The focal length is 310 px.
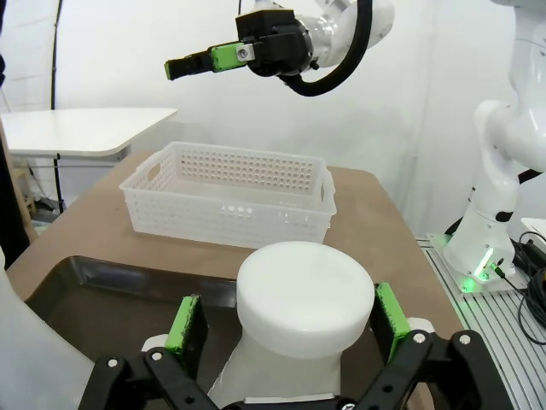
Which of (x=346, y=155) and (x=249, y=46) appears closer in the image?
(x=249, y=46)

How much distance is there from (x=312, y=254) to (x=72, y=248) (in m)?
0.37

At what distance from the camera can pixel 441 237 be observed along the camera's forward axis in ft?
2.56

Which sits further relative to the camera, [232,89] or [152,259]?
[232,89]

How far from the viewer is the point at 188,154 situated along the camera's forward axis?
552mm

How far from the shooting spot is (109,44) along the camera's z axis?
115.8cm

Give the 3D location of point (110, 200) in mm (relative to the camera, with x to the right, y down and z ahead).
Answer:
(-279, -15, 482)

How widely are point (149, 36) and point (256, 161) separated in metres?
1.03

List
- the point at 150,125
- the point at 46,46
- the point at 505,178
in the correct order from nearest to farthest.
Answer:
the point at 505,178 < the point at 150,125 < the point at 46,46

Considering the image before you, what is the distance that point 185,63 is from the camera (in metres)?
0.32

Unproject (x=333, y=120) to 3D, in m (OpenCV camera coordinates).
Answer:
(0.286, -0.414, 1.385)

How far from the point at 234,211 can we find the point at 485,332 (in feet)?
1.81

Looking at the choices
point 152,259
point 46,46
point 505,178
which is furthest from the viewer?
point 46,46

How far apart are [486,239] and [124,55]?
152.3 cm

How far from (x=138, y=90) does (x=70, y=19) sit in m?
0.57

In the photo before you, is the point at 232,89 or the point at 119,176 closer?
the point at 119,176

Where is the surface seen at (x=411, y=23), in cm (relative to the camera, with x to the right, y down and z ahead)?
(64.6, -86.1, 115.7)

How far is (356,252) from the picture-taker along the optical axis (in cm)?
43.4

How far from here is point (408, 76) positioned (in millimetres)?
1285

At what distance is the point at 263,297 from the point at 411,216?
1.70m

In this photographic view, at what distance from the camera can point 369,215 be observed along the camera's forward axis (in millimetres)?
540

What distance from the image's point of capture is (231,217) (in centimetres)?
38.8

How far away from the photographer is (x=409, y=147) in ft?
4.77
